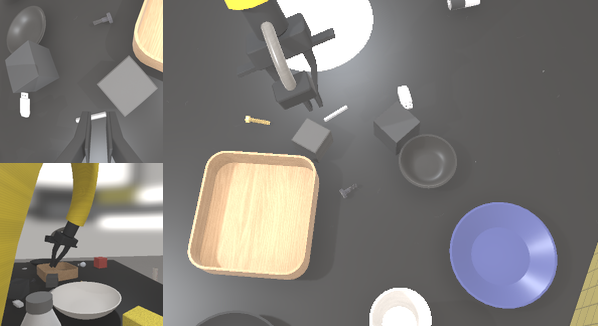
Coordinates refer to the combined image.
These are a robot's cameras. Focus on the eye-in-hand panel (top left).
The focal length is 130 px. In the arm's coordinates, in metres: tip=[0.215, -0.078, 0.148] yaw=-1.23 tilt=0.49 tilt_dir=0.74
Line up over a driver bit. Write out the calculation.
Driver bit: pixel (95, 116)
Spot straight below the gripper: (111, 102)
Offset right in the image ≈ -0.020 m
Offset up in the image ≈ -0.017 m
Image right, in the arm's axes = (cos(yaw), sin(yaw)) = (cos(-1.23), sin(-1.23)) = (0.334, -0.942)
Image up, in the arm's axes = (-sin(yaw), cos(yaw)) = (0.942, 0.334)
Move = offset right × image right + offset up × image up = -0.020 × (0.334, -0.942) + (-0.017) × (0.942, 0.334) = (-0.023, 0.013) m
Goal = tip + move = (0.215, -0.078) + (-0.023, 0.013) = (0.192, -0.065) m
Length of the move = √((-0.023)² + 0.013²) = 0.026 m
Lined up before the move (within 0.02 m)? 0.026 ≥ 0.02, so no
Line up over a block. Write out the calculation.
Block: pixel (127, 86)
Spot straight below the gripper: (111, 102)
Offset right in the image ≈ 0.018 m
Offset up in the image ≈ 0.022 m
Image right, in the arm's axes = (cos(yaw), sin(yaw)) = (cos(-1.23), sin(-1.23)) = (0.334, -0.942)
Image up, in the arm's axes = (-sin(yaw), cos(yaw)) = (0.942, 0.334)
Move = offset right × image right + offset up × image up = 0.018 × (0.334, -0.942) + 0.022 × (0.942, 0.334) = (0.027, -0.010) m
Goal = tip + move = (0.215, -0.078) + (0.027, -0.010) = (0.242, -0.088) m
Length of the move = √(0.027² + (-0.010)²) = 0.029 m
Lined up before the move (within 0.02 m)? 0.029 ≥ 0.02, so no
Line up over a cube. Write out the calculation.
Cube: pixel (30, 68)
Spot straight below the gripper: (111, 102)
Offset right in the image ≈ -0.085 m
Offset up in the image ≈ 0.041 m
Image right, in the arm's axes = (cos(yaw), sin(yaw)) = (cos(-1.23), sin(-1.23)) = (0.334, -0.942)
Image up, in the arm's axes = (-sin(yaw), cos(yaw)) = (0.942, 0.334)
Move = offset right × image right + offset up × image up = -0.085 × (0.334, -0.942) + 0.041 × (0.942, 0.334) = (0.010, 0.094) m
Goal = tip + move = (0.215, -0.078) + (0.010, 0.094) = (0.225, 0.016) m
Length of the move = √(0.010² + 0.094²) = 0.095 m
Lined up before the move (within 0.02 m)? 0.095 ≥ 0.02, so no
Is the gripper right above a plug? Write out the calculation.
Plug: pixel (24, 105)
Spot straight below the gripper: (111, 102)
Offset right in the image ≈ -0.133 m
Offset up in the image ≈ -0.010 m
Image right, in the arm's axes = (cos(yaw), sin(yaw)) = (cos(-1.23), sin(-1.23)) = (0.334, -0.942)
Image up, in the arm's axes = (-sin(yaw), cos(yaw)) = (0.942, 0.334)
Move = offset right × image right + offset up × image up = -0.133 × (0.334, -0.942) + (-0.010) × (0.942, 0.334) = (-0.054, 0.122) m
Goal = tip + move = (0.215, -0.078) + (-0.054, 0.122) = (0.161, 0.044) m
Length of the move = √((-0.054)² + 0.122²) = 0.133 m
Lined up (within 0.02 m)? 0.133 ≥ 0.02, so no
